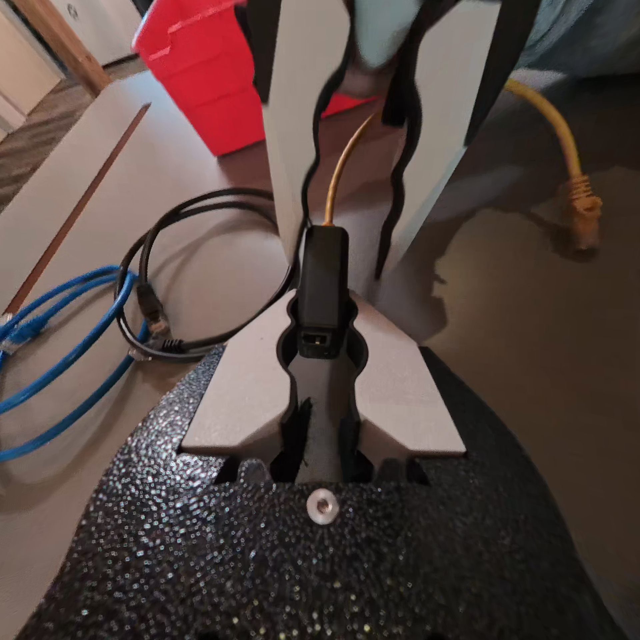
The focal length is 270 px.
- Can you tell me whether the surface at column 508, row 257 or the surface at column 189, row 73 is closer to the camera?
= surface at column 508, row 257
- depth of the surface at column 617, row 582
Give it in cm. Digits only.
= 9.9
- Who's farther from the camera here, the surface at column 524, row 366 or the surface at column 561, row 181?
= surface at column 561, row 181
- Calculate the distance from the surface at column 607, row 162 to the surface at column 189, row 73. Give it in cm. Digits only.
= 33.4
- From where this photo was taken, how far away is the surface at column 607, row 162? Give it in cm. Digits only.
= 18.1
